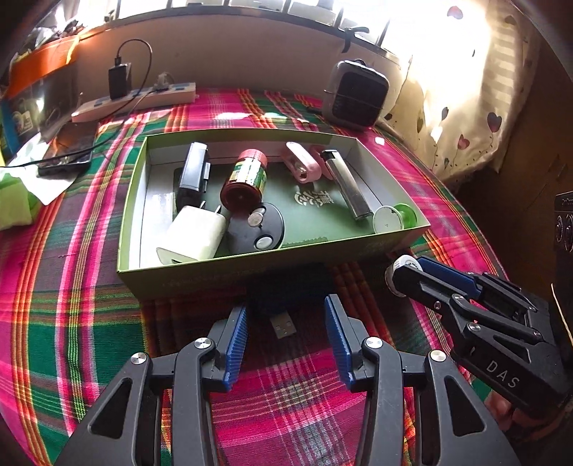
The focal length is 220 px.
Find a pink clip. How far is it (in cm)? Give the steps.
Position in the image: (305, 169)
Edge pixels: (289, 170), (310, 155)
Apparent size = √((310 − 289)² + (170 − 155)²) = 26 px
Real size ≈ 2.6 cm
Distance from the camera = focal length × real size / apparent size = 220 × 2.6 / 26 = 22.0 cm
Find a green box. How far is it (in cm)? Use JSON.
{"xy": [148, 211], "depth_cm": 15.0}
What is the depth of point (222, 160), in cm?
20.5
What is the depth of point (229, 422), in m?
0.085
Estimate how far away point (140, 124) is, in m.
0.236
